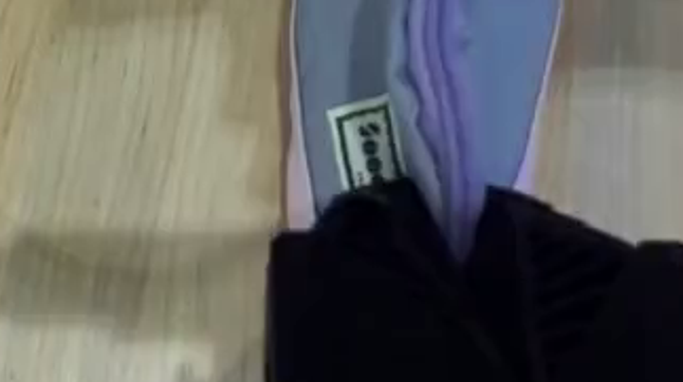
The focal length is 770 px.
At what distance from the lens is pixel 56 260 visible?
249 millimetres

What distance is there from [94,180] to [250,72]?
67 mm

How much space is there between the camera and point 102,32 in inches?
10.42

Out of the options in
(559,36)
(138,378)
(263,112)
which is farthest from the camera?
(559,36)

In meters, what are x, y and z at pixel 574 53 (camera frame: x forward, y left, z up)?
(0.292, -0.084, 0.051)

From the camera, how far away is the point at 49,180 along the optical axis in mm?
253

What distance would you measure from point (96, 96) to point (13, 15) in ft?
0.140

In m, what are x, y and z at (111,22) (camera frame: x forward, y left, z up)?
(0.266, 0.083, 0.061)

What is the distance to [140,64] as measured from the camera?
0.265 m

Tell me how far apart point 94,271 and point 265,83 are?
3.46 inches

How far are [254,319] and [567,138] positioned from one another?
0.129 m

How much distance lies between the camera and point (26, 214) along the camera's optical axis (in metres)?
0.250

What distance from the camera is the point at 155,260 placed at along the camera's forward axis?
254 mm

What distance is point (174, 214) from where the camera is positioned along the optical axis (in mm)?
258

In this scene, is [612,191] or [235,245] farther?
[612,191]

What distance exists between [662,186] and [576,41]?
0.060 meters

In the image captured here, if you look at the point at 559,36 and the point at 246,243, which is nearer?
the point at 246,243

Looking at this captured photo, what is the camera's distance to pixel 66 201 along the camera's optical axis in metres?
0.252

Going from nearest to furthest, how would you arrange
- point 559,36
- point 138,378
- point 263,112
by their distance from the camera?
1. point 138,378
2. point 263,112
3. point 559,36

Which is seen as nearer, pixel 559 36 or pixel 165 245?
pixel 165 245

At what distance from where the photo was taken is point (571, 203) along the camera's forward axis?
0.924 feet

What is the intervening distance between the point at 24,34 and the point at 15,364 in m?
0.113

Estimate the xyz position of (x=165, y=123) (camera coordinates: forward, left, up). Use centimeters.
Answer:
(26.3, 6.1, 2.4)
